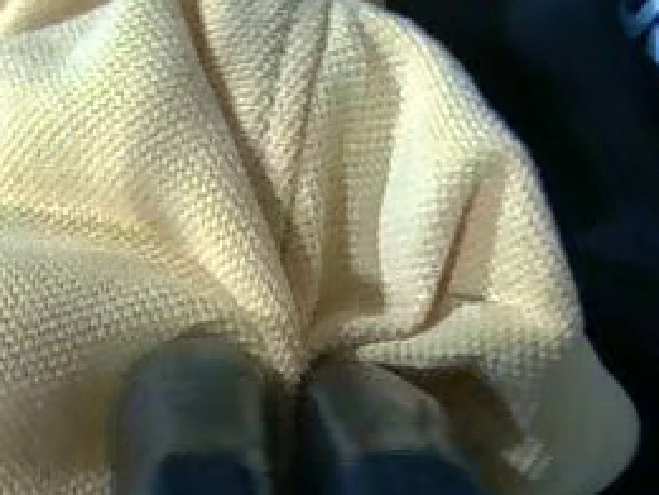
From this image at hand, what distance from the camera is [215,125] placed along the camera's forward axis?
108 millimetres

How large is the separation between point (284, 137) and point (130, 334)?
1.04 inches

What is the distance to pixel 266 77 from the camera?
0.110 meters

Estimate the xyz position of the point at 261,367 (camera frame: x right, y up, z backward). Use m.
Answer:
(-0.007, -0.012, -0.101)

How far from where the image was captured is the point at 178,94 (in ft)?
0.352

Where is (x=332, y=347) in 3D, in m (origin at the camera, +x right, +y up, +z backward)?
(0.000, -0.010, -0.107)

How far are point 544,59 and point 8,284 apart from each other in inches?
5.63

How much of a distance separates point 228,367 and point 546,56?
0.140 metres

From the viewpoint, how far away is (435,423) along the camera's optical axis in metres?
0.087

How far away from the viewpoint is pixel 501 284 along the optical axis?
10.7 cm

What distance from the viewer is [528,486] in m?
0.112

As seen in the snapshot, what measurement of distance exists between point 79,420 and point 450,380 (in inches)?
1.48

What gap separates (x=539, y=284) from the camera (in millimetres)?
105

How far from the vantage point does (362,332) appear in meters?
0.107

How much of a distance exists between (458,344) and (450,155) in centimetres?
1.9

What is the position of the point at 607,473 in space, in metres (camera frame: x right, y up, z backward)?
(0.034, -0.028, -0.130)

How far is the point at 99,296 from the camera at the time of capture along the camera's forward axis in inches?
3.97
